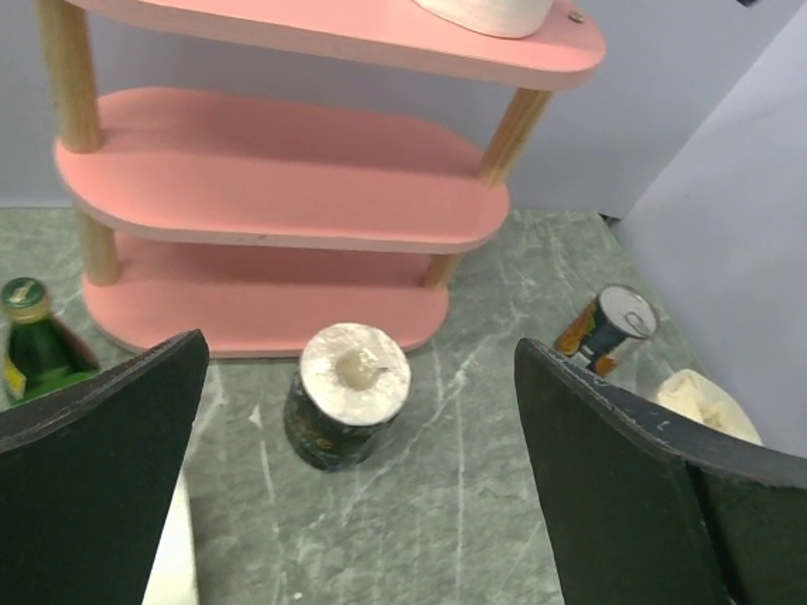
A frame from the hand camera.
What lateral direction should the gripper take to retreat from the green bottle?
right
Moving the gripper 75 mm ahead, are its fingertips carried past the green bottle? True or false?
False.
